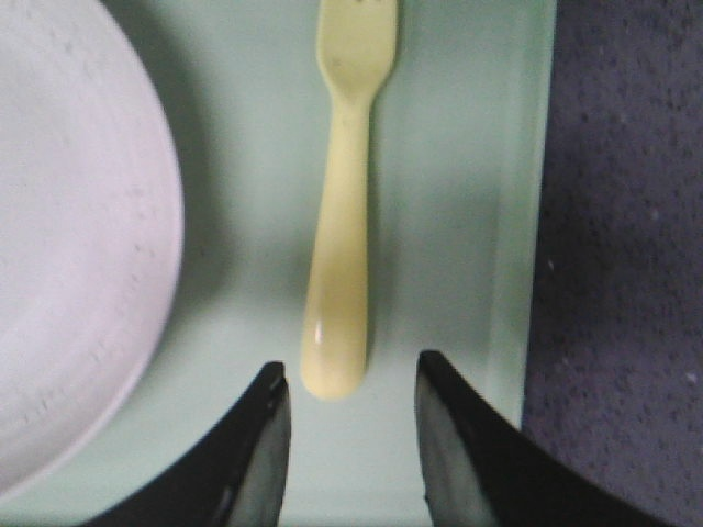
> Estimate how far from the lens the point at (62, 421) is. Round it.
About 17 centimeters
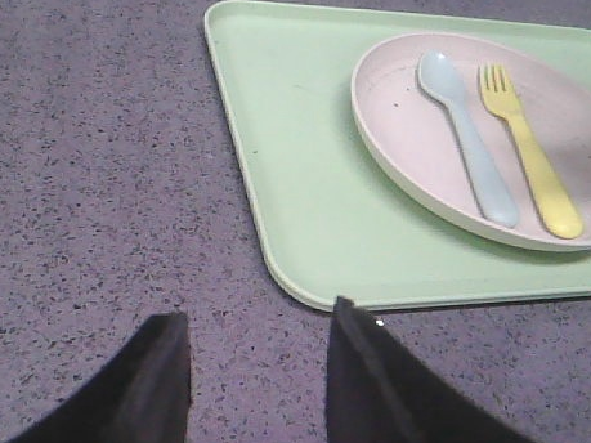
> Estimate how far from the lens the point at (310, 184) is. Round it.
About 37 centimeters
